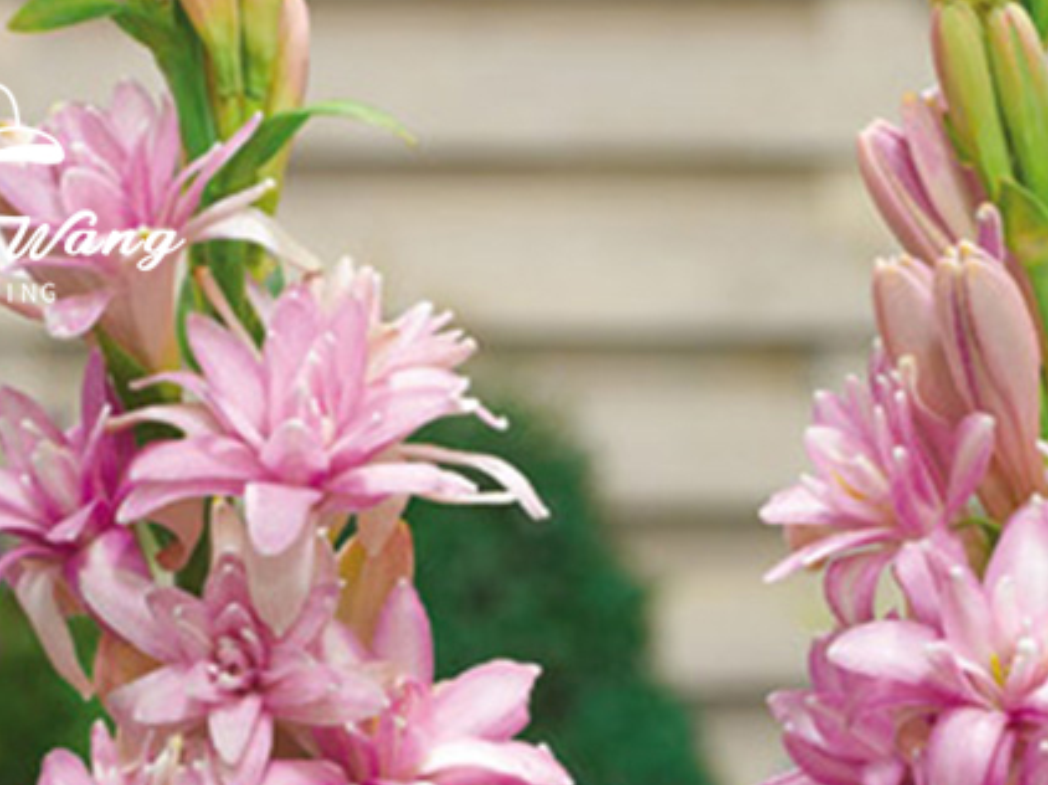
The width of the pink flower @ column 319, row 413 is 51 mm.
A grasp on the flower bud @ column 994, row 366 requires a jaw opening of about 14 mm.
End to end, the flower bud @ column 994, row 366 spans about 39 mm.
